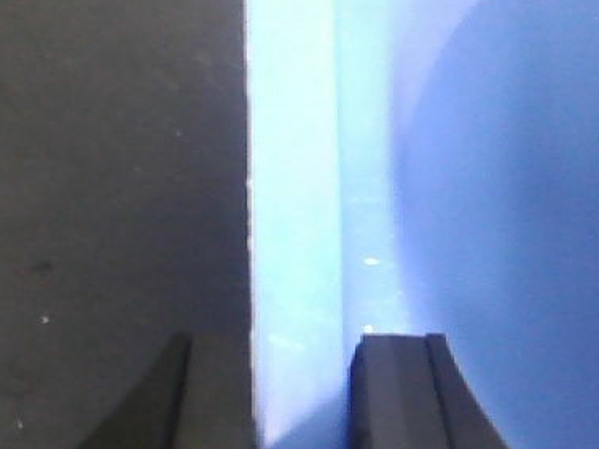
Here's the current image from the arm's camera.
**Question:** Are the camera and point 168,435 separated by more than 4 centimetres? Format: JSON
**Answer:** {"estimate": true}

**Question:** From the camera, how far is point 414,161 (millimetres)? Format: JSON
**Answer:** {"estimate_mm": 228}

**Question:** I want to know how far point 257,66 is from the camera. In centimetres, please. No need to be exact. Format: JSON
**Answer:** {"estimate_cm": 11}

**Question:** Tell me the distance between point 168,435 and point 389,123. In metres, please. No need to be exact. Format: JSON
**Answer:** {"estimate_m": 0.15}

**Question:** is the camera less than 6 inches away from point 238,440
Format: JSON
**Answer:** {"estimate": true}

